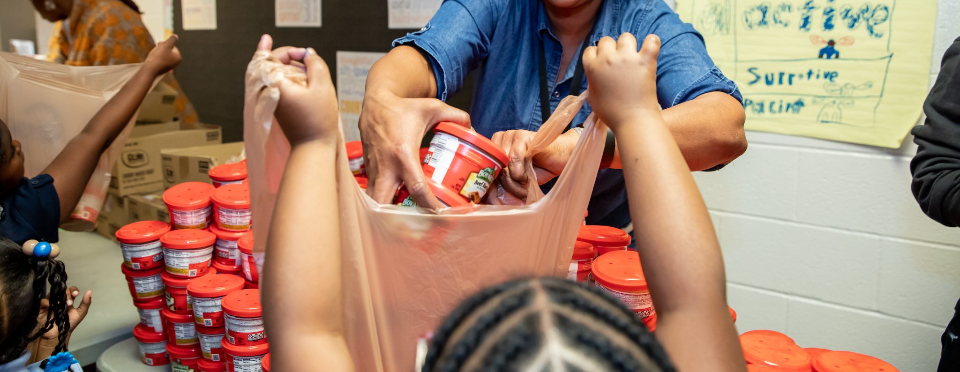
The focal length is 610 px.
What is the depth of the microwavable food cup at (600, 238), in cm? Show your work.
Opposite edges: (576, 238), (630, 243)
Actual size: about 9.3 cm
Apparent size = sqrt((630 - 576)^2 + (243 - 238)^2) = 54 px
Depth = focal length * actual size / apparent size = 610 * 9.3 / 54 = 105.1 cm
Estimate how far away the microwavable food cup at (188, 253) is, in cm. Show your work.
Opposite edges: (160, 239), (215, 239)
Actual size: about 11.8 cm
Apparent size = 215 - 160 = 55 px
Depth = focal length * actual size / apparent size = 610 * 11.8 / 55 = 130.9 cm
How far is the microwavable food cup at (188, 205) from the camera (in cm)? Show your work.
Opposite edges: (162, 199), (211, 199)
Actual size: about 11.2 cm
Apparent size = 211 - 162 = 49 px
Depth = focal length * actual size / apparent size = 610 * 11.2 / 49 = 139.4 cm
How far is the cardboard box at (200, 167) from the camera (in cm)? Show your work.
Opposite edges: (161, 165), (245, 157)
Actual size: about 28.9 cm
Apparent size = sqrt((245 - 161)^2 + (165 - 157)^2) = 84 px
Depth = focal length * actual size / apparent size = 610 * 28.9 / 84 = 209.9 cm
